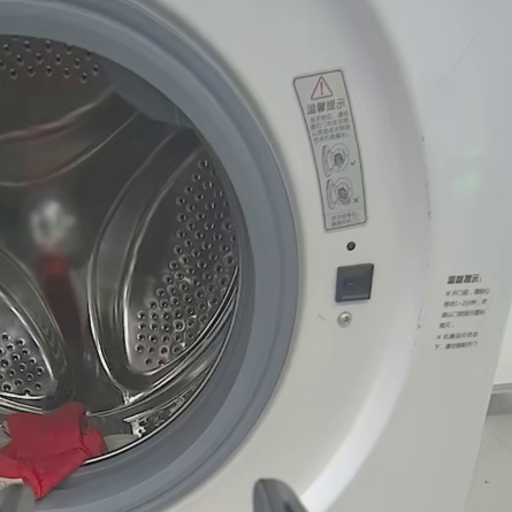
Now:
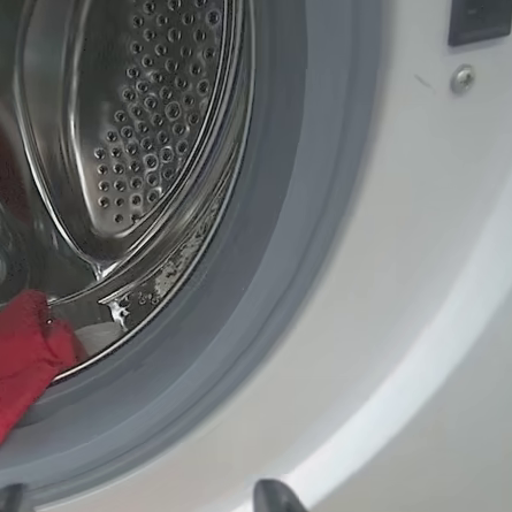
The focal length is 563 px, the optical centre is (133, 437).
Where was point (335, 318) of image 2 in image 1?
[275, 440]
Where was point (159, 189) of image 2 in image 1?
[182, 344]
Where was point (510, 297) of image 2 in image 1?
[384, 442]
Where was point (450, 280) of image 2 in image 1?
[343, 425]
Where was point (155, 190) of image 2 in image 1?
[179, 345]
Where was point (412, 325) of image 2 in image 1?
[322, 450]
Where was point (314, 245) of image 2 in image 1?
[263, 395]
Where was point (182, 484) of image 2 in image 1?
out of view
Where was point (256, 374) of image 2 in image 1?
[224, 470]
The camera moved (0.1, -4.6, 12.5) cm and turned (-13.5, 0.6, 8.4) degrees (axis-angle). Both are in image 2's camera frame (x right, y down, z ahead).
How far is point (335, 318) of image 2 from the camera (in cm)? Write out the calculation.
Match in image 1: (275, 440)
Lens distortion: small
With the camera's turn undone = (275, 440) rotated by (13.5, -0.6, -8.4) degrees = (262, 284)
Disparity in x = 262 − 335 = -73 px
Pixels from centre = 262 − 133 = 129 px
Depth = (focal length × move right − pixels from centre × move ahead) ÷ disparity = (563 × 0.1 − 129 × 12.5) ÷ (-73) = (56.3 − 1612.5) ÷ (-73) = -1556.2 ÷ (-73) = 21.3 cm
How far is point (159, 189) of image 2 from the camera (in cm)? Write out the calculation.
Match in image 1: (182, 344)
Lens distortion: small
With the camera's turn undone = (182, 344) rotated by (13.5, -0.6, -8.4) degrees = (154, 194)
Disparity in x = 154 − 159 = -5 px, too small to triangulate
Depth ≈ 51.6 cm
